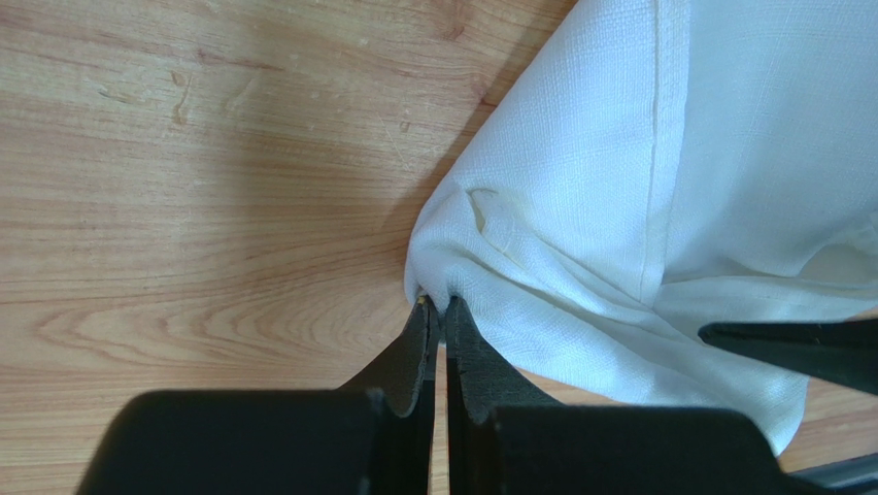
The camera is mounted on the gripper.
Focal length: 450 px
[request] From the jaws, how far left or right is the cloth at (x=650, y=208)?
[reply] Right: 81 mm.
[request] Along the tool's pointing axis, how far past the tip is the cloth?
[reply] ~44 mm.
